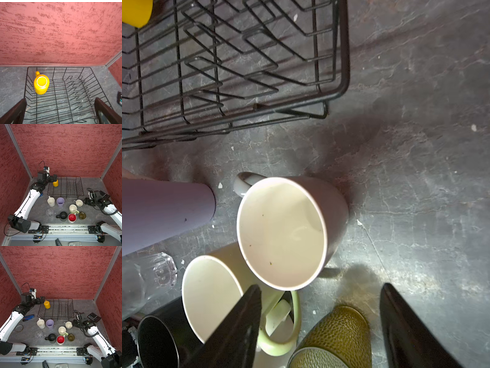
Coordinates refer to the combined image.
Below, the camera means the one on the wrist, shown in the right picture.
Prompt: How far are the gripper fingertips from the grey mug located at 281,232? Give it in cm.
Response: 12.4 cm

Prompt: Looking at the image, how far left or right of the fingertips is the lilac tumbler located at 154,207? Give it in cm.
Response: left by 18.6 cm

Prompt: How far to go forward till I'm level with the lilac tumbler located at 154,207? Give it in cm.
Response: 14.0 cm

